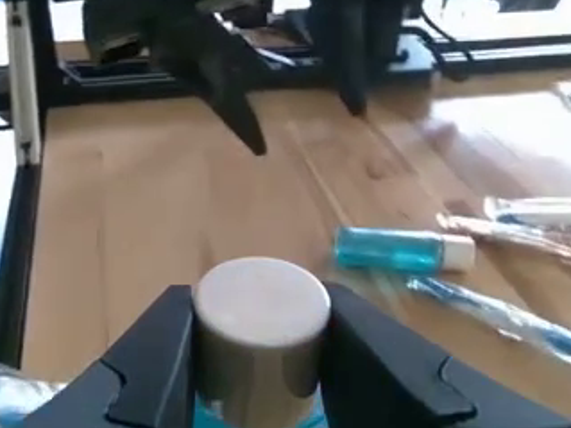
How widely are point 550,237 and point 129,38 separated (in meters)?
0.330

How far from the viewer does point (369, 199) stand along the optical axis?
1.568ft

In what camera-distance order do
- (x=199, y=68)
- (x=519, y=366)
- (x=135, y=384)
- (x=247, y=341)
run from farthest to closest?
(x=519, y=366)
(x=199, y=68)
(x=247, y=341)
(x=135, y=384)

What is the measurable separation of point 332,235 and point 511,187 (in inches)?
6.75

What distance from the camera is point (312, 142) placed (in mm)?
544

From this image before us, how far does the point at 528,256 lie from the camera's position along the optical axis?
433mm

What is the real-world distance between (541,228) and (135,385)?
446 millimetres

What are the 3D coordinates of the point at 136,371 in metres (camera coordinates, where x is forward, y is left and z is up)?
(0.069, 0.018, -0.019)

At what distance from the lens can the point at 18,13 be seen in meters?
0.500

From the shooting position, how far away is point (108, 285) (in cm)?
37.5

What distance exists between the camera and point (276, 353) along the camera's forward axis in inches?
3.54

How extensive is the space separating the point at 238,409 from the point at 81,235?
0.349 metres

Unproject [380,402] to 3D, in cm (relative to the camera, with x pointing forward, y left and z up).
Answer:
(7.4, -1.1, -2.3)

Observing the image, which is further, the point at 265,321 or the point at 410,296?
the point at 410,296

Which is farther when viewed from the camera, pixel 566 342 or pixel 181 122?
pixel 181 122

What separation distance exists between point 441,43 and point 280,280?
2.127 ft

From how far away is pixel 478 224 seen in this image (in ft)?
1.465

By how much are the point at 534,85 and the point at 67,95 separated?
1.662 feet

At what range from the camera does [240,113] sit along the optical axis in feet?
0.956

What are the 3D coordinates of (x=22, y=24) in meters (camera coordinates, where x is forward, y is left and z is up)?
(0.502, 0.242, 0.175)

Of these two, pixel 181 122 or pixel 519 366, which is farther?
pixel 181 122

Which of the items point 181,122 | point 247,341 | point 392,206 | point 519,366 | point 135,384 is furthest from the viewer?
point 181,122

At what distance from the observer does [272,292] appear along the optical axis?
10.0 cm
